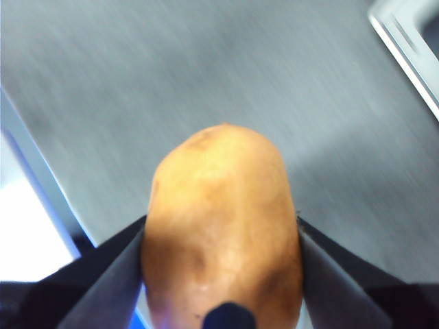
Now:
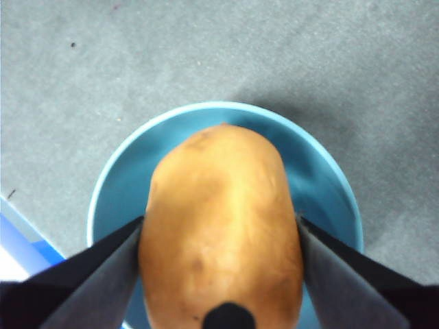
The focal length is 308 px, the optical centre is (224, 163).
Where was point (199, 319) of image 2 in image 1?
moved
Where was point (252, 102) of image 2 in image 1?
hidden
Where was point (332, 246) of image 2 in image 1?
on the gripper
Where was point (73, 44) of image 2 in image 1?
hidden
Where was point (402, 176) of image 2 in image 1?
hidden
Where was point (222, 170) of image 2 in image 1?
moved
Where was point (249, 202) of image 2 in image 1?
moved
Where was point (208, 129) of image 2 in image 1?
moved
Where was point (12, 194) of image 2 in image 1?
hidden
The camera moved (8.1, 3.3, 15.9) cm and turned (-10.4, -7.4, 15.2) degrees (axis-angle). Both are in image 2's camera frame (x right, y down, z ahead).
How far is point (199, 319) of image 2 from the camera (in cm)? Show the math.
Match in image 1: it moved, so can't triangulate
Depth by eye ~ 8.2 cm
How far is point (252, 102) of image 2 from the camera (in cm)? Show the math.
Match in image 1: hidden, so can't triangulate
Depth by eye ~ 18.6 cm
